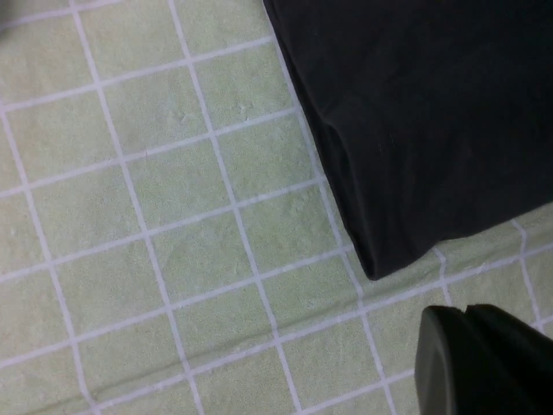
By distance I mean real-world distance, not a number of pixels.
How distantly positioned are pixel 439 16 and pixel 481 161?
81 mm

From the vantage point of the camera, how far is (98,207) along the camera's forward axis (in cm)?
26.1

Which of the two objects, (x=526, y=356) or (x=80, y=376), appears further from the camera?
(x=80, y=376)

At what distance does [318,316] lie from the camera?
0.277 meters

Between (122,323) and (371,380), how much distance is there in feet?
0.441

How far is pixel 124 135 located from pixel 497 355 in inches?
8.50

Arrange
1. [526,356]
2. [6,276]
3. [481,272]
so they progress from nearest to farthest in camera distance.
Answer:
[526,356]
[6,276]
[481,272]

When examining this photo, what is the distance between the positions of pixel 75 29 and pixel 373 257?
0.635 feet

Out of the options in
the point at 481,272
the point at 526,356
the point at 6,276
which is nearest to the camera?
the point at 526,356

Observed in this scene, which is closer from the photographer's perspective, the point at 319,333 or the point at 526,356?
the point at 526,356

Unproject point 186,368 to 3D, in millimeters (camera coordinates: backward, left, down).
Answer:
(-264, 46, 82)

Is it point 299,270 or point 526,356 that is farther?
point 299,270

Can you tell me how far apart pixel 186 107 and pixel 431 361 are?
20.1 cm

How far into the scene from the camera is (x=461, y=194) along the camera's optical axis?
28.9 centimetres

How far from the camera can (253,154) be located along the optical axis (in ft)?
0.906

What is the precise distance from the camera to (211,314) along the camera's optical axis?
0.879 ft

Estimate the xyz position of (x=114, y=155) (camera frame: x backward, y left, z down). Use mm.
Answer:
(-264, 83, -26)

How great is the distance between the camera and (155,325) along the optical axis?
0.263 metres

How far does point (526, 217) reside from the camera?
0.300 m

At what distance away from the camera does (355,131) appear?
28.0 cm

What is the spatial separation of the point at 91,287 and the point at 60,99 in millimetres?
96

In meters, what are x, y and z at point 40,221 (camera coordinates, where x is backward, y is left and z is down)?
(-0.256, 0.118, 0.007)

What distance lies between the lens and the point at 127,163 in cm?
26.5
